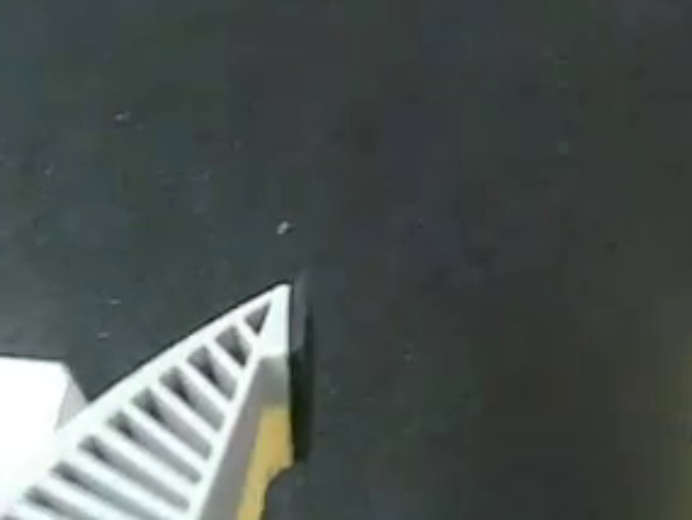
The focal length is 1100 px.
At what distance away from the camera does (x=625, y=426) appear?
8.29 inches

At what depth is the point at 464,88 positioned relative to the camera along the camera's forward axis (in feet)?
0.843

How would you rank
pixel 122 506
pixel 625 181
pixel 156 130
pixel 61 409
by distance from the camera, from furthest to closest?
pixel 156 130 > pixel 625 181 > pixel 61 409 > pixel 122 506

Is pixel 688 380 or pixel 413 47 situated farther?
pixel 413 47

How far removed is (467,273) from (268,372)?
4.92 inches

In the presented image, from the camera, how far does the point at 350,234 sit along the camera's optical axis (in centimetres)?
23.9

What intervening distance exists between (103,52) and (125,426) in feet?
0.622

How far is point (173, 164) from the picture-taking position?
0.836 feet

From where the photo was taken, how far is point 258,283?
236mm

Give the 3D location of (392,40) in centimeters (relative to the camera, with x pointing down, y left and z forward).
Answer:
(-5.4, -1.1, 26.8)

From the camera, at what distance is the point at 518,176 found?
0.243m

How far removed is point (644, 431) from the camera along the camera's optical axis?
21.0 centimetres

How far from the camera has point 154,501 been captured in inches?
3.73

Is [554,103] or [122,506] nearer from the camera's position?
[122,506]

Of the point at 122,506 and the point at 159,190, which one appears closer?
the point at 122,506

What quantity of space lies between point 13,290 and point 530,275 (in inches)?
4.35

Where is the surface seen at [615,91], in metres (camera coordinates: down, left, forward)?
(-0.039, -0.062, 0.252)

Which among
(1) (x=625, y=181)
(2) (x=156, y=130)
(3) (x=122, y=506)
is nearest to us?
(3) (x=122, y=506)

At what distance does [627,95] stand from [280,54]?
0.084 m

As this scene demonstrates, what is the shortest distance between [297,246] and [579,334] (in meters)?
0.062

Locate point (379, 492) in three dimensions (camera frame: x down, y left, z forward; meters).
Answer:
(0.042, -0.006, 0.209)

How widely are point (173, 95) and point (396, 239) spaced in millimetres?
70

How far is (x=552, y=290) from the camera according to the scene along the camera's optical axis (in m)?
0.227
